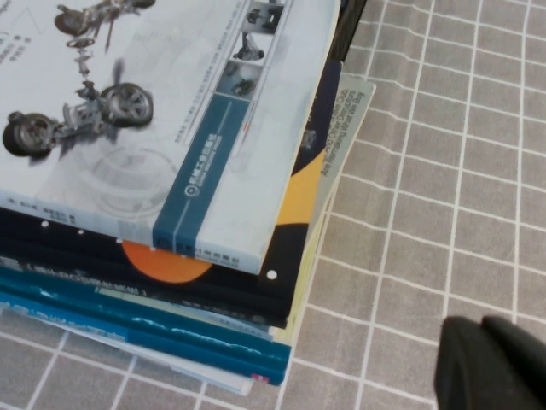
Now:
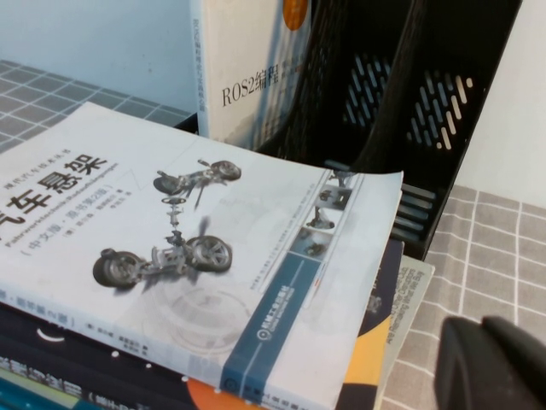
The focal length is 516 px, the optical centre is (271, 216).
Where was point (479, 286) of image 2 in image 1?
[432, 87]
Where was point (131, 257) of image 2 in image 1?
[42, 119]
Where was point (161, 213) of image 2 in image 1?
[68, 60]
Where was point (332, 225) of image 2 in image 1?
[261, 55]
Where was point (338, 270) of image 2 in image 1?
[268, 108]
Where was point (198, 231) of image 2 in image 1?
[112, 78]
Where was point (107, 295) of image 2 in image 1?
[23, 165]
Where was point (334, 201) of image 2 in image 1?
[264, 22]
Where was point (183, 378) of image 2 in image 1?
[118, 240]
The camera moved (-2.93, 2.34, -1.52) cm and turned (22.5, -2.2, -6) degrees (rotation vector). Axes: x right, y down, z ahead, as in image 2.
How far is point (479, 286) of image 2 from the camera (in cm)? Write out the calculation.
Match in image 1: (432, 87)
Lens distortion: small
Without the rotation = (432, 87) rotated by (-22.5, 2.2, 6) degrees = (454, 311)
Parallax in x = 454 - 479 = -25 px
Pixels from centre = 454 - 271 = 183 px
Depth = (focal length * move right - pixels from centre * move ahead) / parallax = (516 * (-2.93) - 183 * (-1.52)) / (-25) = (-1511.88 - (-278.16)) / (-25) = -1233.72 / (-25) = 49.3 cm
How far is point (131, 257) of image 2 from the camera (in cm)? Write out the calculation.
Match in image 1: (42, 119)
Lens distortion: small
Without the rotation = (42, 119) rotated by (-22.5, 2.2, 6) degrees = (67, 302)
Parallax in x = 67 - 131 = -64 px
Pixels from centre = 67 - 271 = -204 px
Depth = (focal length * move right - pixels from centre * move ahead) / parallax = (516 * (-2.93) - (-204) * (-1.52)) / (-64) = (-1511.88 - 310.08) / (-64) = -1821.96 / (-64) = 28.5 cm
